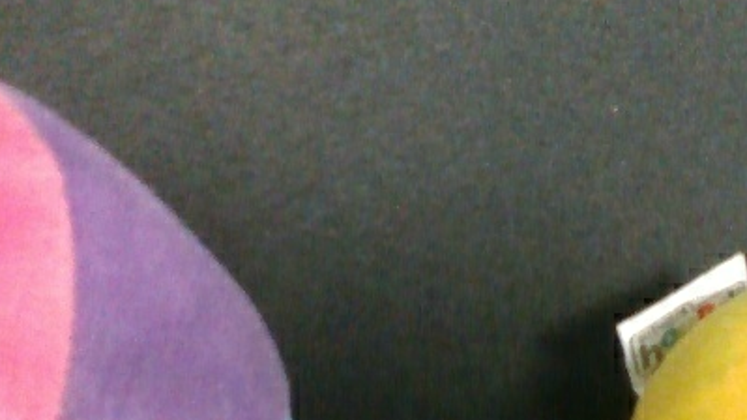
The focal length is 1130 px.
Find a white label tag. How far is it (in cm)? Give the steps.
Location: (648, 334)
Edge pixels: (625, 362), (737, 253)
Size in the image = √((737 - 625)² + (362 - 253)²) = 156 px
Real size ≈ 2.5 cm
Depth = focal length · real size / size in the image = 1130 · 2.5 / 156 = 18.1 cm
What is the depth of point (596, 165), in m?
0.197
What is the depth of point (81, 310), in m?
0.123
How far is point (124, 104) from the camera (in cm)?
19.8
